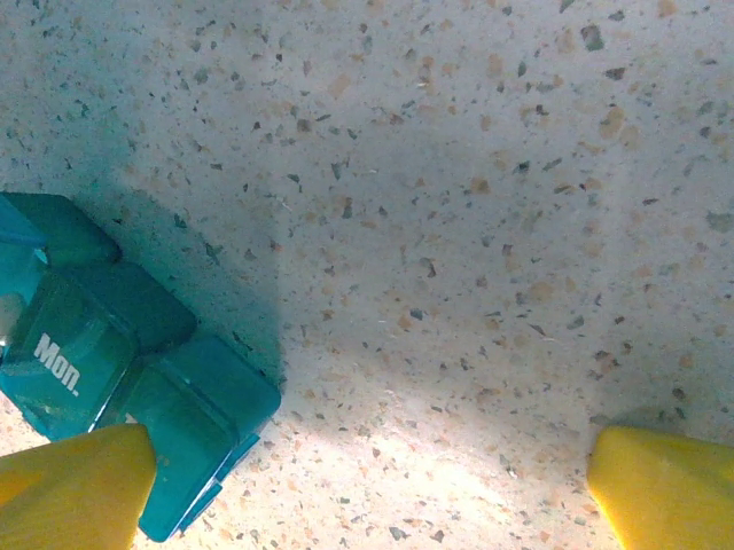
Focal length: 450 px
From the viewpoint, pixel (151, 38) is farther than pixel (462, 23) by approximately 0.021 m.
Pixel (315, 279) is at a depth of 0.104 m.
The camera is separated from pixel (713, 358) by 0.082 m.
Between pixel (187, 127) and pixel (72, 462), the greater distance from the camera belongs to pixel (187, 127).
